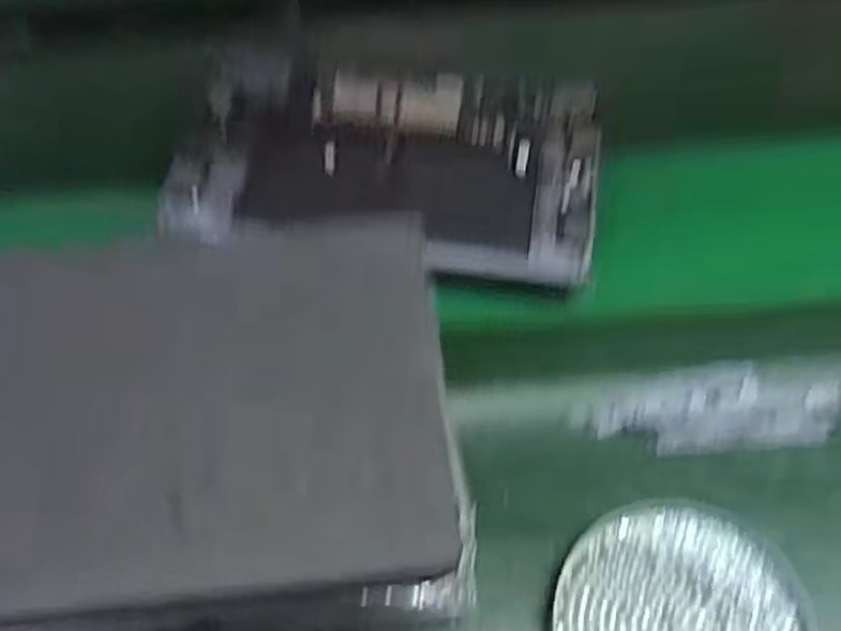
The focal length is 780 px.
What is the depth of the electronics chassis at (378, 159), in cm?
48.8
